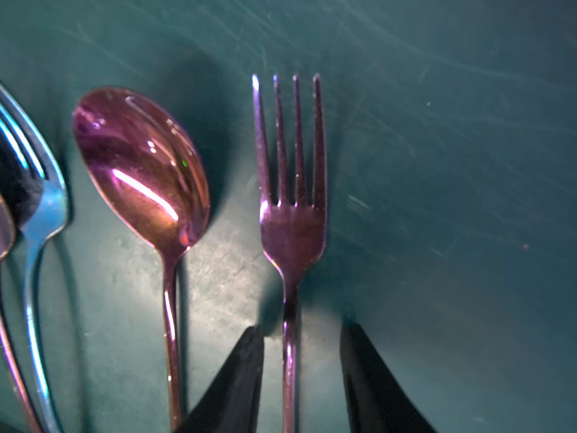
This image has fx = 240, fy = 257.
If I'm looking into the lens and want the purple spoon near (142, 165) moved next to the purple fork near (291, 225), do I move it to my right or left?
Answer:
Left.
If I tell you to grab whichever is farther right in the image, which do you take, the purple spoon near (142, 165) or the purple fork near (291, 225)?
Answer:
The purple fork.
